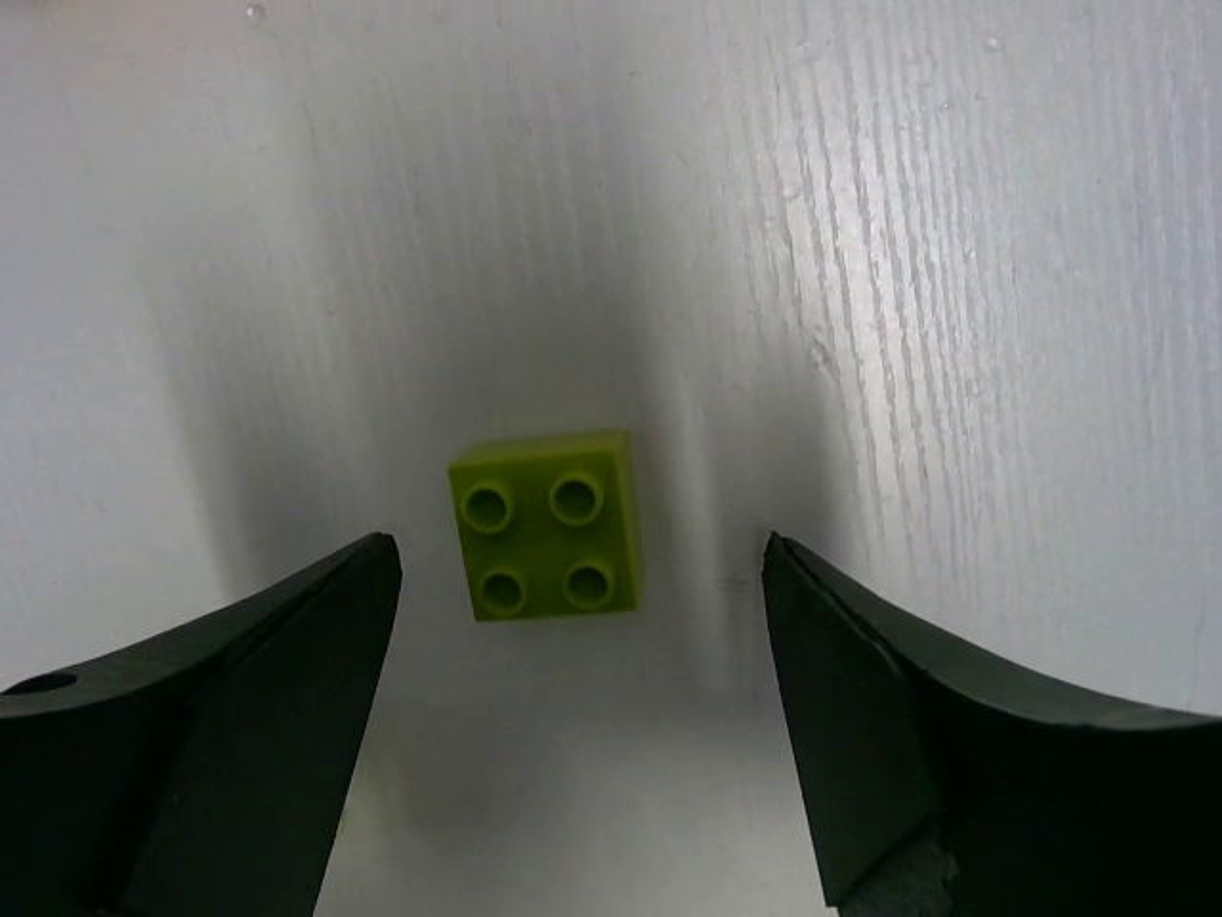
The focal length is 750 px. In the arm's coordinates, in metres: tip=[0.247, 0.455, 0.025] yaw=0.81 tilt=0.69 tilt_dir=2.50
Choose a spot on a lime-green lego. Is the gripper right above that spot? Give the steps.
Lime-green lego: at (545, 505)
Going straight down, the gripper lands at: (579, 552)
Offset right in the image: about -0.004 m
Offset up in the image: about 0.013 m
Image right, in the arm's axes = (cos(yaw), sin(yaw)) = (cos(0.81), sin(0.81)) = (0.689, 0.724)
Image up, in the arm's axes = (-sin(yaw), cos(yaw)) = (-0.724, 0.689)
Move = offset right * image right + offset up * image up = -0.004 * (0.689, 0.724) + 0.013 * (-0.724, 0.689) = (-0.012, 0.006) m
Goal = tip + move = (0.247, 0.455) + (-0.012, 0.006) = (0.235, 0.461) m
Length of the move = sqrt((-0.012)^2 + 0.006^2) = 0.013 m
Lined up (within 0.02 m)? 0.013 < 0.02, so yes
